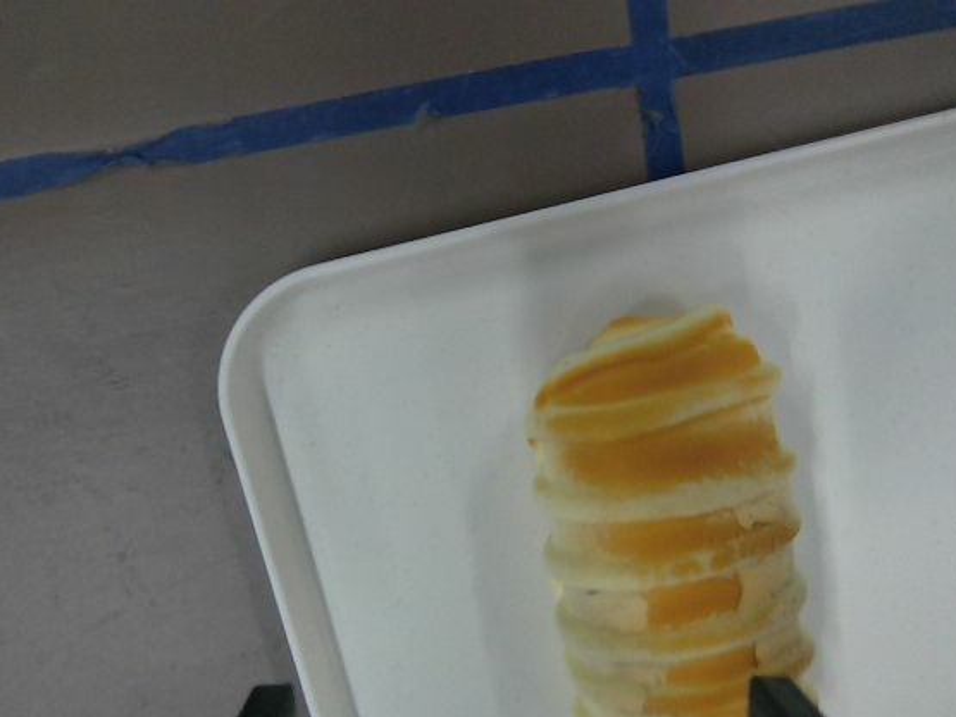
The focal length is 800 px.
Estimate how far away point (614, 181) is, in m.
0.216
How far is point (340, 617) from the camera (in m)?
0.239
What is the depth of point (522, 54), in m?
0.209
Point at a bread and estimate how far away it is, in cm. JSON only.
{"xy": [677, 567], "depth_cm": 19.2}
